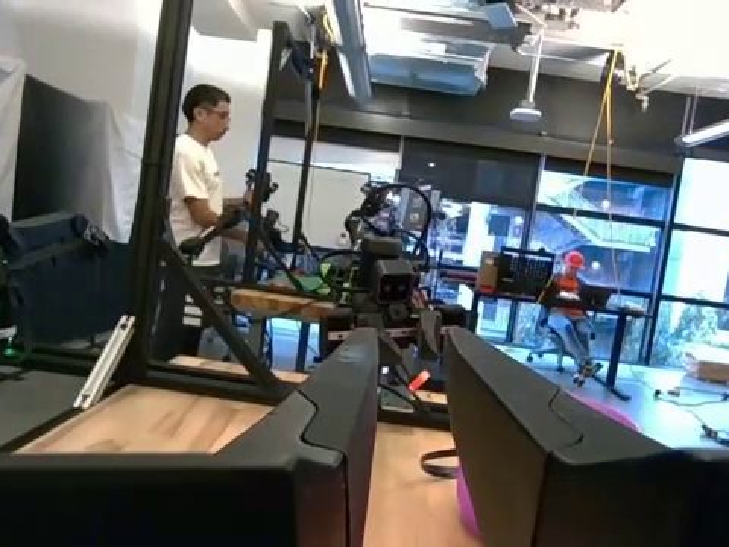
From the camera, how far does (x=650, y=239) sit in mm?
4538

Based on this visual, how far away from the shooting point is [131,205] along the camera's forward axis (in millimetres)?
3870

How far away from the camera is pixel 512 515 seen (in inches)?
2.76

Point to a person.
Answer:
[202,181]

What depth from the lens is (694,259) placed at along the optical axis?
4487mm

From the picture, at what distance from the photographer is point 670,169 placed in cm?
446.4

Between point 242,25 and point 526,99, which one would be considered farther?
point 526,99

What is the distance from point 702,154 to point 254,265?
4389mm

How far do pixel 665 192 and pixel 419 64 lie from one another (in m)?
2.561

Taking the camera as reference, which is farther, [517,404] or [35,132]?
[35,132]

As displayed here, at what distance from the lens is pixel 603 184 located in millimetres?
4573

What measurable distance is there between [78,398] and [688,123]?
523.9 cm

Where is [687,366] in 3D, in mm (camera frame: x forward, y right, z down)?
(4519, 3014, 871)

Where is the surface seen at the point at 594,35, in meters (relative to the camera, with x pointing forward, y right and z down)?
(3.795, 1.806, -1.865)

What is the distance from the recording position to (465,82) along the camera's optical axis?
4413 mm

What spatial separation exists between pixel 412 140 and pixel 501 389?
16.131 ft

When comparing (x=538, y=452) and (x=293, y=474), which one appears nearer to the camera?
(x=293, y=474)

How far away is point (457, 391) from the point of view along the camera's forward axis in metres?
0.094
